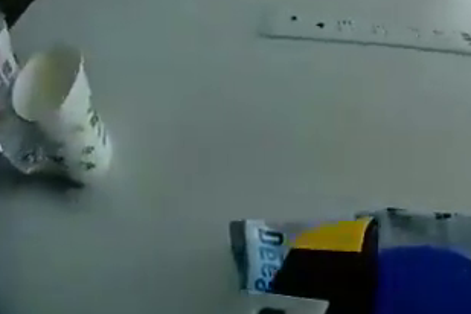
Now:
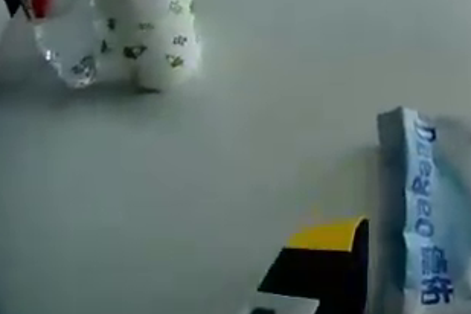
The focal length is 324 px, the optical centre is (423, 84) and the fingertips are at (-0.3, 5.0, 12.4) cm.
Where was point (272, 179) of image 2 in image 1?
[162, 268]
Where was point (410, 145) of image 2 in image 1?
[252, 252]
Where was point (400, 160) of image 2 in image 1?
[243, 266]
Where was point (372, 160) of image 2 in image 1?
[235, 258]
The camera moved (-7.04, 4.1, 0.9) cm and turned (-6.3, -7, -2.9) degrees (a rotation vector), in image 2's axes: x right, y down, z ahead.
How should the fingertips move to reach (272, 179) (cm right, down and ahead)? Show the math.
Match in image 1: (162, 268)
Lens distortion: too large to triangulate
Depth by eye ≈ 14.1 cm
Right of the camera ≈ -7.4 cm
Down from the camera ≈ 4.6 cm
Offset = (right, down, depth) - fingertips = (-7.4, 4.6, 14.1) - (-0.3, 5.0, 12.4) = (-7.1, -0.4, 1.7) cm
If I closed now, would that point be between the fingertips? no
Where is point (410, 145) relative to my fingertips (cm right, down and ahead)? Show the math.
Match in image 1: (252, 252)
Lens distortion: too large to triangulate
Depth by eye ≈ 14.9 cm
Right of the camera = (x - centre x) * depth / focal length = (410 - 423) * 14.9 / 324 = -0.6 cm
Down from the camera = (y - centre y) * depth / focal length = (145 - 84) * 14.9 / 324 = 2.8 cm
Offset = (right, down, depth) - fingertips = (-0.6, 2.8, 14.9) - (-0.3, 5.0, 12.4) = (-0.3, -2.2, 2.5) cm
If I closed now, would that point be between the fingertips? no
